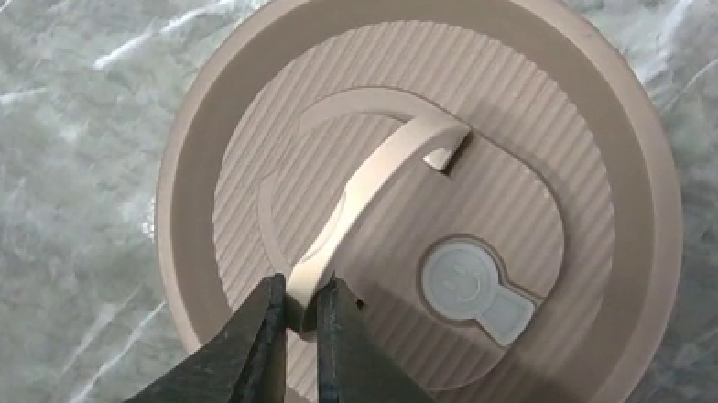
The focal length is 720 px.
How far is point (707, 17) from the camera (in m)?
0.193
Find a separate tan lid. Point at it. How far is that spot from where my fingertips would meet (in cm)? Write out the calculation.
Where the fingertips would meet: at (303, 294), depth ≈ 14.9 cm
Separate tan lid: at (414, 130), depth ≈ 15.1 cm
Ahead = object depth - fingertip depth = 15.1 - 14.9 = 0.2 cm
Right of the fingertips ≈ 2.3 cm
Down from the fingertips ≈ -3.4 cm
Straight-line distance = √(ahead² + right² + down²) = √(0.2² + 2.3² + (-3.4)²) = 4.1 cm
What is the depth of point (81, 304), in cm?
25.9
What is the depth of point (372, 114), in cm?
15.7
